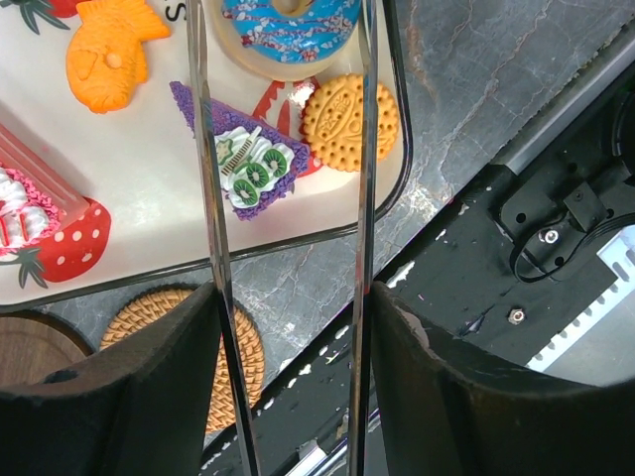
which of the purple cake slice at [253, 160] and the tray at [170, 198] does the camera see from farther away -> The tray
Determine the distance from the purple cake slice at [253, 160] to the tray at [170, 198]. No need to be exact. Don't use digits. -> Sixty-three millimetres
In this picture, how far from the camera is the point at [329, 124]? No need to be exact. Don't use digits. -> Two hundred sixteen millimetres
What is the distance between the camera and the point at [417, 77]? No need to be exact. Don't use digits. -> Two hundred thirty-four millimetres
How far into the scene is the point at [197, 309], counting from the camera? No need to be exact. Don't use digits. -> One hundred thirteen millimetres
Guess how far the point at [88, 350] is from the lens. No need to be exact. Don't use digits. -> Two hundred forty-three millimetres
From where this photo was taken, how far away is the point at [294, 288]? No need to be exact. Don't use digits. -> Two hundred fifty-five millimetres
